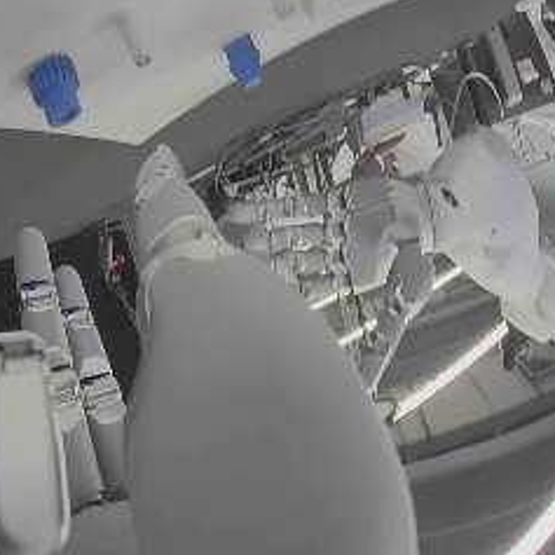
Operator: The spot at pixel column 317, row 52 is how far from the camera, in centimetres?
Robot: 28.8 cm
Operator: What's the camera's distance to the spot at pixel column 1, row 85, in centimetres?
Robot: 8.4 cm
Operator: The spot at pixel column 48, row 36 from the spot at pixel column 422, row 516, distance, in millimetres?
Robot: 3653 mm
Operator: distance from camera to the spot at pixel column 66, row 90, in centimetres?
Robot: 10.0 cm
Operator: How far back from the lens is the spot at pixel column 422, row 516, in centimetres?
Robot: 275.4 cm
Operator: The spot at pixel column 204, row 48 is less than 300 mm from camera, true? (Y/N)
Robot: Y
